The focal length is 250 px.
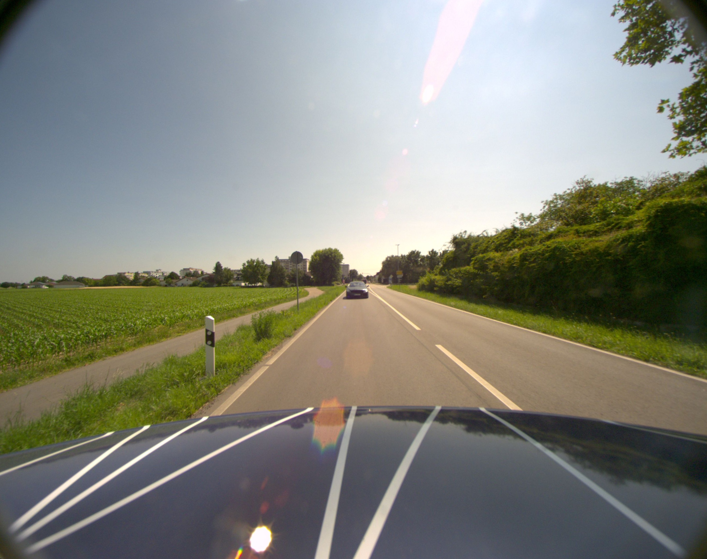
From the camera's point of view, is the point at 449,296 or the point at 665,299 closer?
the point at 665,299

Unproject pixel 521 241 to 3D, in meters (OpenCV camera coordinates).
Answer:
(9.60, -2.34, 14.31)

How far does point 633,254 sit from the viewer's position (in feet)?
22.7

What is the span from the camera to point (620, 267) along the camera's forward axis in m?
7.29

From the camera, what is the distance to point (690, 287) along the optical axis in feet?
20.1

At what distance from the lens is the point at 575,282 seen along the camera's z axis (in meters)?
8.81

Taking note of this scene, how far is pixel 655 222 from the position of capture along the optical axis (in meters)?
6.51

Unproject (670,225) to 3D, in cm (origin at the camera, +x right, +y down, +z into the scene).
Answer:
(808, -145, 637)

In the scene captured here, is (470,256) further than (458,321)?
Yes

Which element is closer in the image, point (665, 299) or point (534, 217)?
point (665, 299)

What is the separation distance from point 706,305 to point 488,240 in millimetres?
13797

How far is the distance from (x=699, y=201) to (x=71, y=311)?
4704 cm

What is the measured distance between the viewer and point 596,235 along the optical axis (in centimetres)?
946

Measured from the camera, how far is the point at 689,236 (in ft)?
20.2

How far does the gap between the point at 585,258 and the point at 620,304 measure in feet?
5.86

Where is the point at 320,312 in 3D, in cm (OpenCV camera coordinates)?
(-181, 154, 1290)

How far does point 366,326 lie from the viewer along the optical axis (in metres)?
8.91

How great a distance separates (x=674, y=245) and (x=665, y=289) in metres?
1.14

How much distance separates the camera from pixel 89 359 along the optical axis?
7.38 meters

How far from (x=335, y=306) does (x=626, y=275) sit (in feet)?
40.8

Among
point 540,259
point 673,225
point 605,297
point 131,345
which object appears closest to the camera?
point 673,225

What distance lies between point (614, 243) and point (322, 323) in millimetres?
9692

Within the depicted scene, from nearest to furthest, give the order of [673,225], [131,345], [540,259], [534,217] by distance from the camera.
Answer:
1. [673,225]
2. [131,345]
3. [540,259]
4. [534,217]
